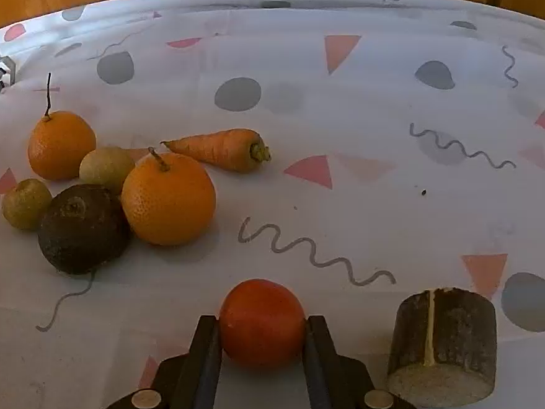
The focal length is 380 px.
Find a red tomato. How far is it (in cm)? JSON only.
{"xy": [262, 328], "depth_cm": 11.1}
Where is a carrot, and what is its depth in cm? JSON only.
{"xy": [222, 148], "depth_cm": 18.0}
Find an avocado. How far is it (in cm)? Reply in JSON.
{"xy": [82, 228], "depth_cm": 14.2}
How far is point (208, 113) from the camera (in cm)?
22.5
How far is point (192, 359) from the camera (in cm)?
9.5
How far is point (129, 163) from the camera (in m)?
0.18
